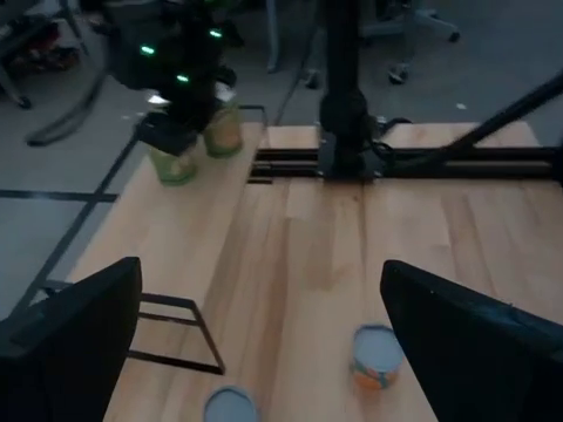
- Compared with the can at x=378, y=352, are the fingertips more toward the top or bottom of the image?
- top
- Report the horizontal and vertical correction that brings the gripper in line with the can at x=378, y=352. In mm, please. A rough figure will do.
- right by 164mm and down by 262mm
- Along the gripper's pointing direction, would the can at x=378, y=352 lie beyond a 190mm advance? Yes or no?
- yes
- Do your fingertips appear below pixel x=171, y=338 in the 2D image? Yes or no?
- no
